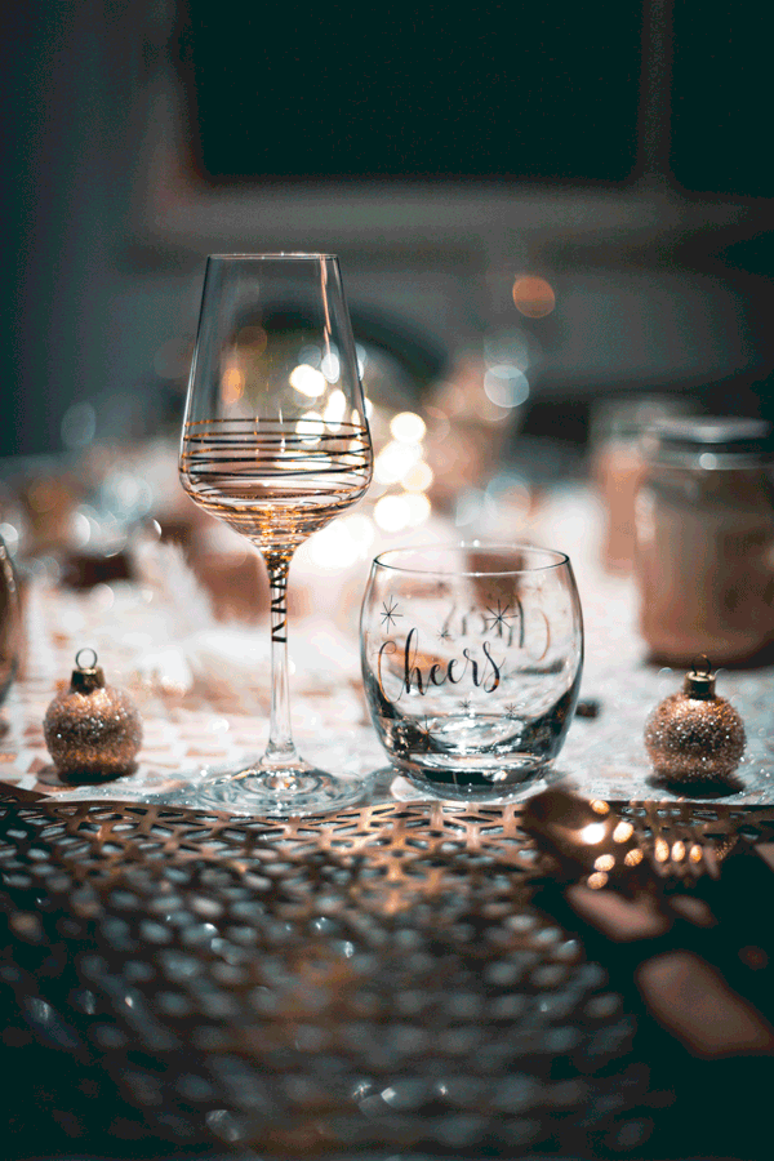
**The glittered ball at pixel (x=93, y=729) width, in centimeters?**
4.0 cm

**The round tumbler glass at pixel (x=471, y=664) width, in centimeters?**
8.4 cm

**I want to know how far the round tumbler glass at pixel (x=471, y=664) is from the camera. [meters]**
0.653 m

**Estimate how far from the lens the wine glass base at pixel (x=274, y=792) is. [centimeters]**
68.0 cm

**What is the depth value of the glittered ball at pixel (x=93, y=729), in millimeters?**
705 mm

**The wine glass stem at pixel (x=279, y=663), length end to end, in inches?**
3.4 in

